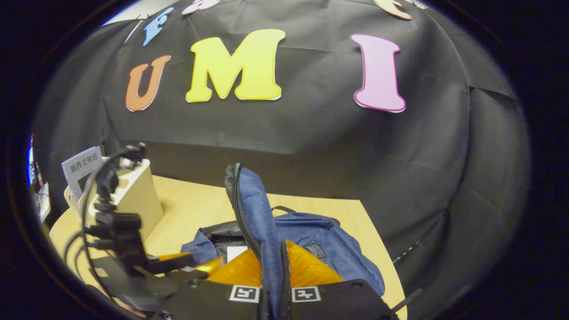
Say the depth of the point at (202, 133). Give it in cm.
~55.2 cm

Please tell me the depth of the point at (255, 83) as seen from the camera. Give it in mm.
~485 mm

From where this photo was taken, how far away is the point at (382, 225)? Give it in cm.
~54.4 cm

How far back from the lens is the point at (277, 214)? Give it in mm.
~492 mm

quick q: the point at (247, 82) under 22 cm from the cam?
No

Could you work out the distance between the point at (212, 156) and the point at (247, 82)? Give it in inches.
~12.1 in

